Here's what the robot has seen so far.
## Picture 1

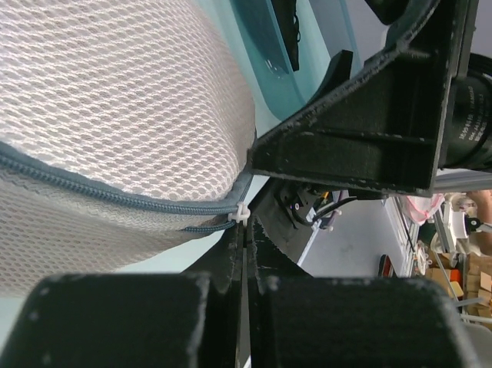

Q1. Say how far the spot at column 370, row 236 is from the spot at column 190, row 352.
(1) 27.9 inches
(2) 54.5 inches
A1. 1

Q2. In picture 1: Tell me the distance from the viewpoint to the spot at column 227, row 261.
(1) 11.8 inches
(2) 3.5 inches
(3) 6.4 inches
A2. 2

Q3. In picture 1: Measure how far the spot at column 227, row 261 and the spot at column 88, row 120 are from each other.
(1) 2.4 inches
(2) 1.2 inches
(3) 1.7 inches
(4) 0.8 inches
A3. 1

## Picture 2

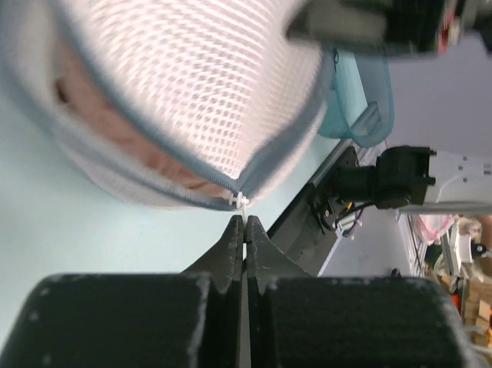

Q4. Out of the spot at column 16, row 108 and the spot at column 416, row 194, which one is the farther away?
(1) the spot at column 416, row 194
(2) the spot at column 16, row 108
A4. 1

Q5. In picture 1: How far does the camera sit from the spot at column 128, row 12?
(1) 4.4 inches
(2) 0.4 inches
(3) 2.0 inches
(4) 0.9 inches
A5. 1

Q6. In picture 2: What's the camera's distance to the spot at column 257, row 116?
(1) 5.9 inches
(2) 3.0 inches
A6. 1

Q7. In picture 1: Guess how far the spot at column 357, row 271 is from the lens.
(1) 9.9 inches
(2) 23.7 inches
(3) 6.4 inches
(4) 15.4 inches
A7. 2

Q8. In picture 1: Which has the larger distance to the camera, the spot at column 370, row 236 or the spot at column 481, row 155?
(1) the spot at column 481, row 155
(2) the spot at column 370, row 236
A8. 2

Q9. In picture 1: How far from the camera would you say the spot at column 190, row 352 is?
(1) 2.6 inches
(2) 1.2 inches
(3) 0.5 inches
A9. 2

